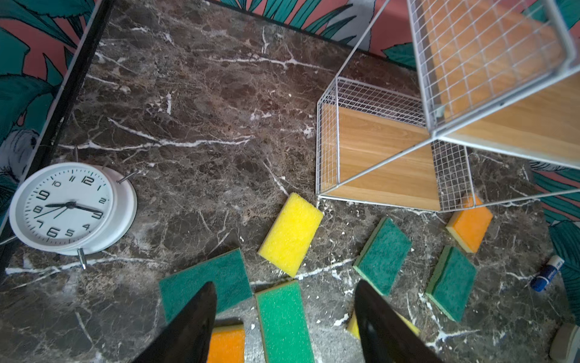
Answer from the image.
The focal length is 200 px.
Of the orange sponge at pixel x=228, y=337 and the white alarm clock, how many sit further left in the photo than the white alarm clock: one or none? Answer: None
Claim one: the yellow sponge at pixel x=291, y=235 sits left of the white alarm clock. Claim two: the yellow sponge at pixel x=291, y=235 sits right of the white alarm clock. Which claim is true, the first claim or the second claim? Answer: The second claim
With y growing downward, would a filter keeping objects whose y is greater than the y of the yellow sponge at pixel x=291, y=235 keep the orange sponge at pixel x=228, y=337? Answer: Yes
